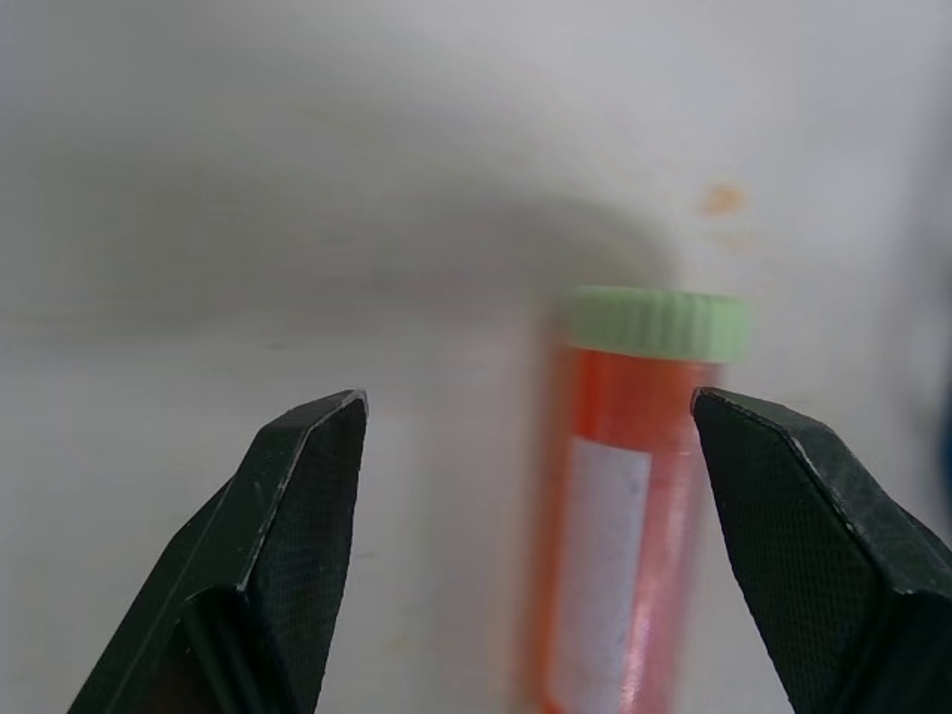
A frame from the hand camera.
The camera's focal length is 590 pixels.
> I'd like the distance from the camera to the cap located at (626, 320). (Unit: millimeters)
121
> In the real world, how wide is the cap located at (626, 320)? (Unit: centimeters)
1.4
